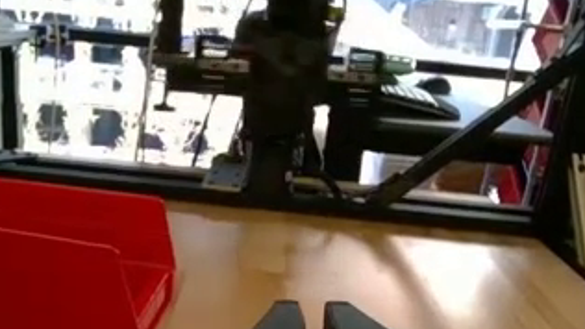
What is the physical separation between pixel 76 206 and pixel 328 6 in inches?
13.43

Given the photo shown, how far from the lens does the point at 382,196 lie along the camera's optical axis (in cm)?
75.3

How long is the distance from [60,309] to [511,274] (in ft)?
1.49

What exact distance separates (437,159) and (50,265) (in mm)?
524

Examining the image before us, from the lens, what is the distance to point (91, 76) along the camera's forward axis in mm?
3409

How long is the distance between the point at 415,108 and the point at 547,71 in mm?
468

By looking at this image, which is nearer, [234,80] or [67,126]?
[234,80]

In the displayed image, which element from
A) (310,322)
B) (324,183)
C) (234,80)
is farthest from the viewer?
(324,183)

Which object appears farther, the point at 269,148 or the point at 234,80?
the point at 269,148

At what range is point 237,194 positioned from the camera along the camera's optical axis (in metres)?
0.75

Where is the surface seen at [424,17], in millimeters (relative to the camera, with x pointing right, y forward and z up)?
(711, 3437, 793)

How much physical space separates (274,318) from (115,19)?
3.54 meters

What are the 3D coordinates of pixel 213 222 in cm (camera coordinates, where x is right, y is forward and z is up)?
(-9.0, 66.8, -6.6)

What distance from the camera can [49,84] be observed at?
335.5 centimetres

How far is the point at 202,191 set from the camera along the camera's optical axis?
2.433ft

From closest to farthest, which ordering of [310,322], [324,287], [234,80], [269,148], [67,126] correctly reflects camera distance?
[310,322], [324,287], [234,80], [269,148], [67,126]

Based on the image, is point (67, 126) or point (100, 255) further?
point (67, 126)

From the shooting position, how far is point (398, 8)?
3416 mm

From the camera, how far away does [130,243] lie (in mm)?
436

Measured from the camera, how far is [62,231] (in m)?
0.43

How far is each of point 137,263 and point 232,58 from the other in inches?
9.61

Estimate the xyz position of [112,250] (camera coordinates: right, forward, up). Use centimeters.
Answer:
(-10.6, 34.0, -5.0)

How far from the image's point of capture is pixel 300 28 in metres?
0.62
